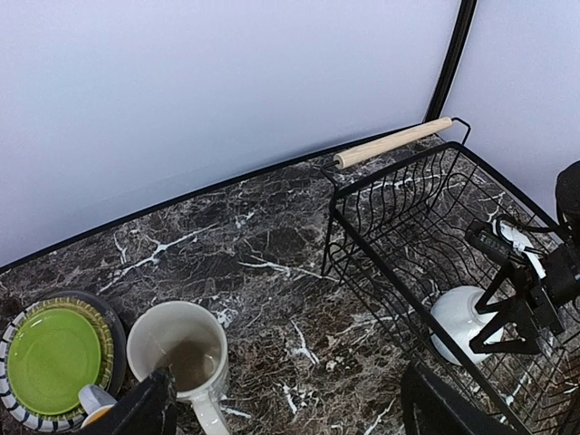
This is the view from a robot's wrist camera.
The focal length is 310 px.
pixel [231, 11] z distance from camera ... 15.2 inches.
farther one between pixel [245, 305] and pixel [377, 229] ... Pixel [377, 229].
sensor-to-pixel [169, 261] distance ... 18.3 inches.
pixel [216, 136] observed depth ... 21.2 inches.
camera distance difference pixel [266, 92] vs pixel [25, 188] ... 5.5 inches.
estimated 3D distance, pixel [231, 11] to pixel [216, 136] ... 8.8 inches.
